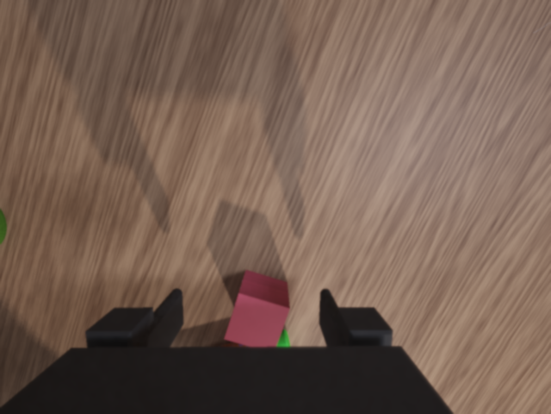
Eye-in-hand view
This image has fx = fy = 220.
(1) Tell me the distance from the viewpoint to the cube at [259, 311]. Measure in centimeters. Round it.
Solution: approx. 12 cm
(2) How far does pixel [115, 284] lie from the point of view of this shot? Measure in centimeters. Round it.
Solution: approx. 15 cm
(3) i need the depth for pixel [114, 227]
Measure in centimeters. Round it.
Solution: approx. 15 cm
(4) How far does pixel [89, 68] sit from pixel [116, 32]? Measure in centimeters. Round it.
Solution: approx. 3 cm
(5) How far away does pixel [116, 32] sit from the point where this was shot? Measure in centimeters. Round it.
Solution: approx. 13 cm
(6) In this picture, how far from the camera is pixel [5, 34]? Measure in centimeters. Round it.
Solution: approx. 13 cm
